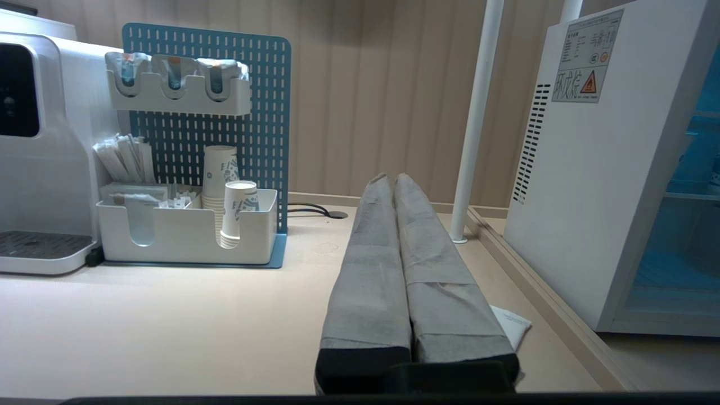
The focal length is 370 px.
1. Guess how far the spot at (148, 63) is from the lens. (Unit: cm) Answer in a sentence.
From where the picture was taken, the spot at (148, 63) is about 57.5 centimetres away.
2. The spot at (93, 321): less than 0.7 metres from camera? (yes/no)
Yes.
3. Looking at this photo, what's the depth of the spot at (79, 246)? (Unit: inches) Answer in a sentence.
Along the camera's viewing axis, the spot at (79, 246) is 24.0 inches out.
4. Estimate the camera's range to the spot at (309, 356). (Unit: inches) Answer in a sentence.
In this image, the depth of the spot at (309, 356) is roughly 17.6 inches.
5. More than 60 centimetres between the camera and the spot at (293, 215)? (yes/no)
Yes.
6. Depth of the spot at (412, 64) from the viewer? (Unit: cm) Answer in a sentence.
In this image, the depth of the spot at (412, 64) is roughly 92.7 centimetres.
